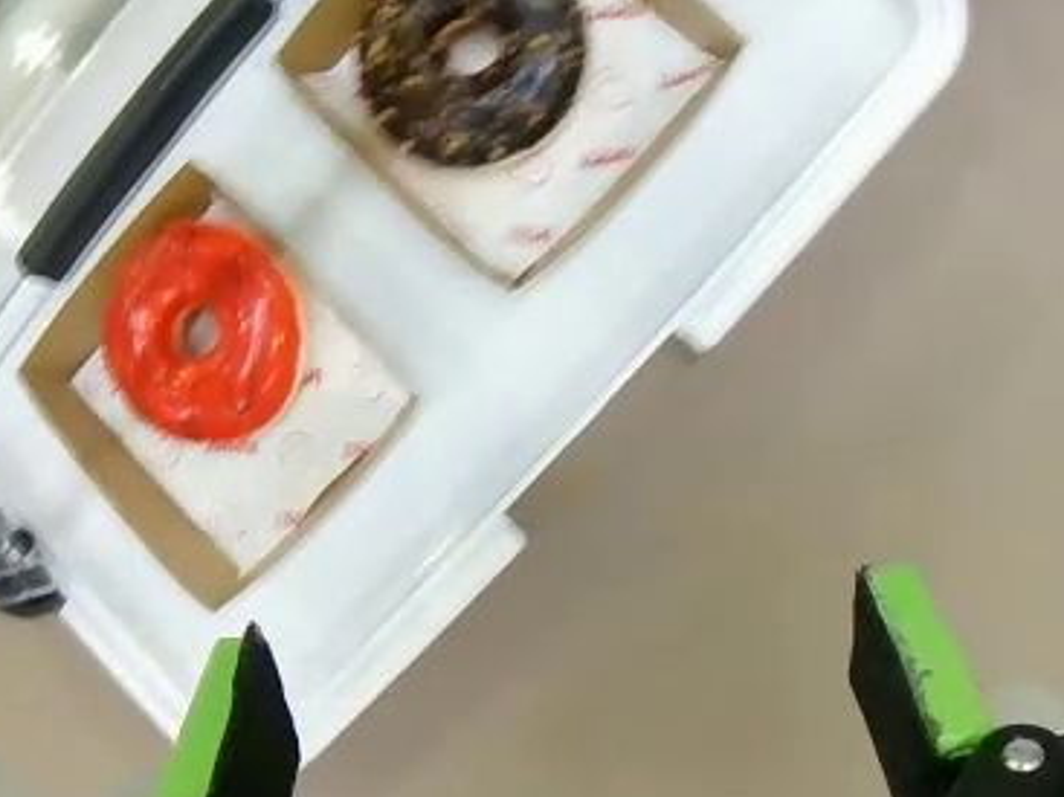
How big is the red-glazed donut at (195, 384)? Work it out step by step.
Physical size ~ 8.7 cm
Edges: (202, 224), (202, 439)
Size in the image = 439 - 224 = 215 px
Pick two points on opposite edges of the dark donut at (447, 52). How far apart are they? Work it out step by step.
Physical size ~ 8.7 cm
Edges: (360, 52), (584, 52)
Size in the image = 584 - 360 = 224 px
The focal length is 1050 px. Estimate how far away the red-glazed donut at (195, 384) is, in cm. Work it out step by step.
Depth = focal length * physical size / size in the image = 1050 * 8.7 / 215 = 42.5 cm
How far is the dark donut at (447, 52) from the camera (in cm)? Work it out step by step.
Depth = focal length * physical size / size in the image = 1050 * 8.7 / 224 = 40.8 cm
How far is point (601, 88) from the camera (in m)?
0.411
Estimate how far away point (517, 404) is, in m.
0.413
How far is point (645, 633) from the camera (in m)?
0.411
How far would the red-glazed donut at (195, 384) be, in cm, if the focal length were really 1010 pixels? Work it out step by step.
Depth = focal length * physical size / size in the image = 1010 * 8.7 / 215 = 40.9 cm
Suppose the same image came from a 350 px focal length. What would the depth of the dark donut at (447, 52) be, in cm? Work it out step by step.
Depth = focal length * physical size / size in the image = 350 * 8.7 / 224 = 13.6 cm
